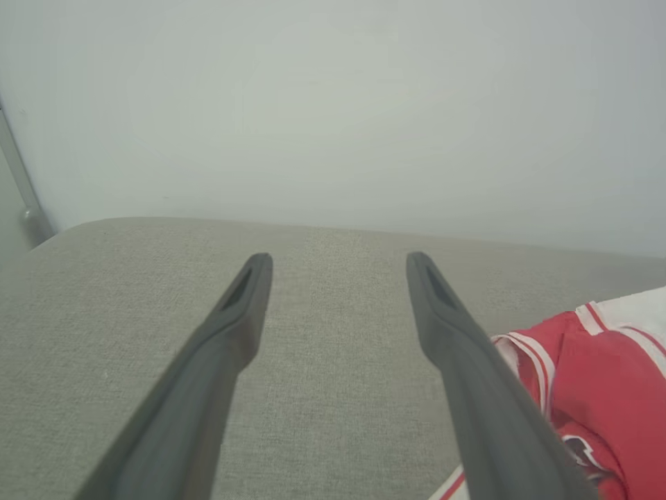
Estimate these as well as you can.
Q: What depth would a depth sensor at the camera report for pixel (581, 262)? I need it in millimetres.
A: about 422 mm
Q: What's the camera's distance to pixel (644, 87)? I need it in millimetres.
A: about 495 mm
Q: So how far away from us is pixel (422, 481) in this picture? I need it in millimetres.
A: about 199 mm
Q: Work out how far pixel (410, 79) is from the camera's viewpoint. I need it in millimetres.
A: about 519 mm
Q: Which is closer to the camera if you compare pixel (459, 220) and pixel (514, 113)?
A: pixel (514, 113)
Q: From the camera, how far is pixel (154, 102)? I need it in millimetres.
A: about 568 mm
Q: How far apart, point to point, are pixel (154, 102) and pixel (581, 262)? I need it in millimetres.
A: about 694 mm
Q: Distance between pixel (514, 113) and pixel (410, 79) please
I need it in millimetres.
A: about 183 mm
